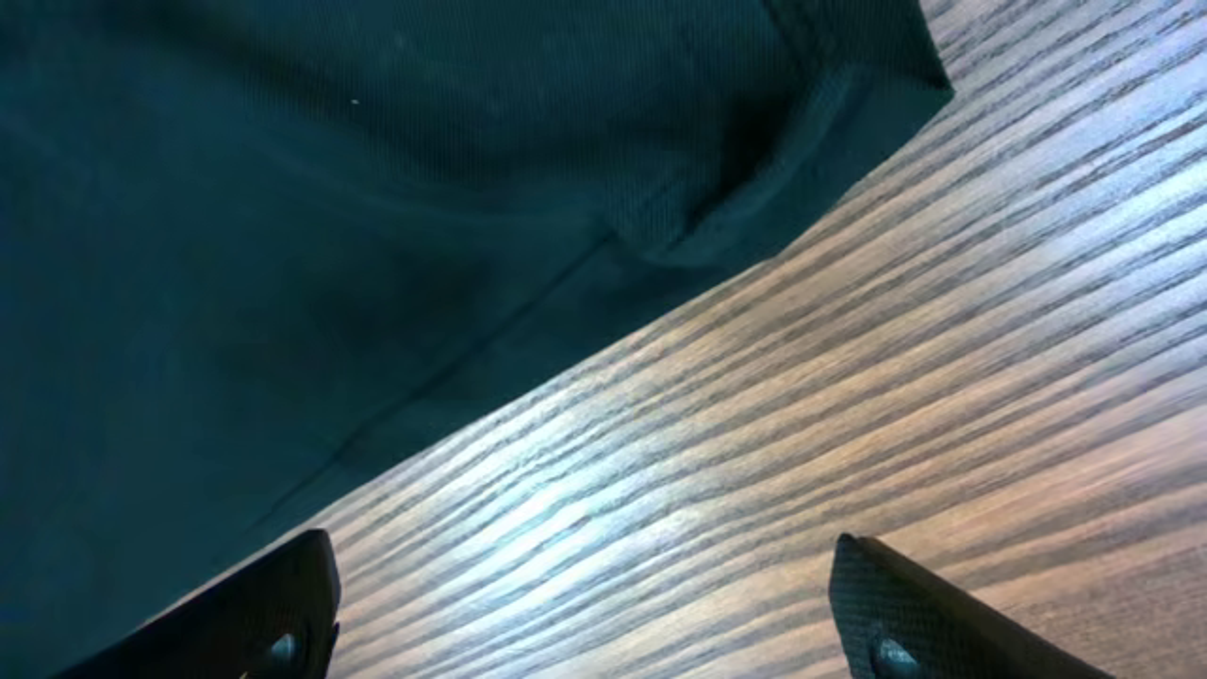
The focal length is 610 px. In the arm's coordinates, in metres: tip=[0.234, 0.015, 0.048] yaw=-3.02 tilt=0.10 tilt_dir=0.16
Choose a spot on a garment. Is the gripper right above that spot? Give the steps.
Garment: at (359, 204)
Where the gripper would land: (623, 375)
Gap right in the picture ≈ -0.060 m
Gap up in the picture ≈ 0.042 m
Picture right, in the arm's axes = (cos(yaw), sin(yaw)) = (cos(-3.02), sin(-3.02)) = (-0.993, -0.121)
Picture up, in the arm's axes = (-sin(yaw), cos(yaw)) = (0.121, -0.993)
Move = gap right · picture right + gap up · picture up = -0.060 · (-0.993, -0.121) + 0.042 · (0.121, -0.993) = (0.065, -0.034) m
New position = tip + move = (0.234, 0.015) + (0.065, -0.034) = (0.299, -0.019) m
Distance to move = √(0.065² + (-0.034)²) = 0.073 m
Lined up (within 0.02 m)? 0.073 ≥ 0.02, so no
